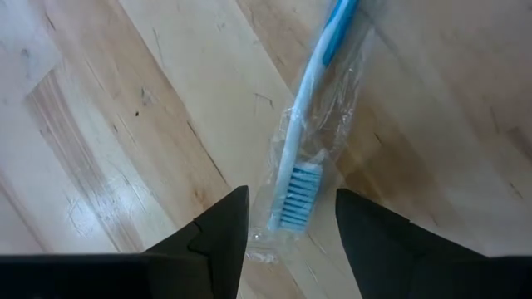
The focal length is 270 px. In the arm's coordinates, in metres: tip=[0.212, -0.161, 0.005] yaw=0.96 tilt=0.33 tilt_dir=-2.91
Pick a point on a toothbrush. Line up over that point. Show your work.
Toothbrush: pixel (298, 181)
Where the gripper would land: (293, 198)
Offset right in the image ≈ 0.002 m
Offset up in the image ≈ 0.009 m
Image right, in the arm's axes = (cos(yaw), sin(yaw)) = (cos(0.96), sin(0.96)) = (0.574, 0.819)
Image up, in the arm's axes = (-sin(yaw), cos(yaw)) = (-0.819, 0.574)
Move = offset right × image right + offset up × image up = 0.002 × (0.574, 0.819) + 0.009 × (-0.819, 0.574) = (-0.006, 0.007) m
New position = tip + move = (0.212, -0.161) + (-0.006, 0.007) = (0.206, -0.154) m
Distance to move = √((-0.006)² + 0.007²) = 0.009 m
Lined up to begin with (within 0.02 m)? 0.009 < 0.02, so yes
